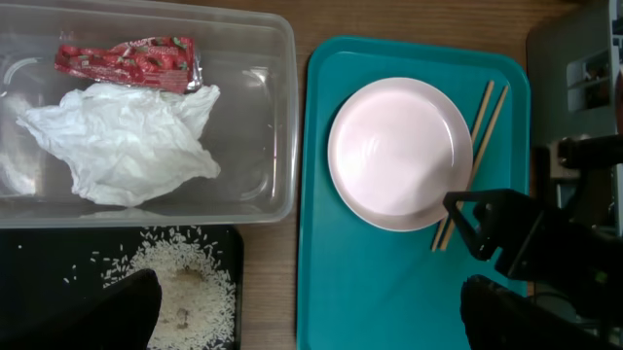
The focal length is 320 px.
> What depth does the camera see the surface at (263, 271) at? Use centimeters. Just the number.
37.5
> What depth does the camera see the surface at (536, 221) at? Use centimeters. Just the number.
24.3
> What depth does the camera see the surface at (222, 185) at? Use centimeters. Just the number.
36.9
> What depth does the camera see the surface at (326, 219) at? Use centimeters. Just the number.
38.8
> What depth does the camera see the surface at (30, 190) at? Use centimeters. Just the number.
33.5
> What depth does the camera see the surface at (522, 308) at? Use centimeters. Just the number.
7.1
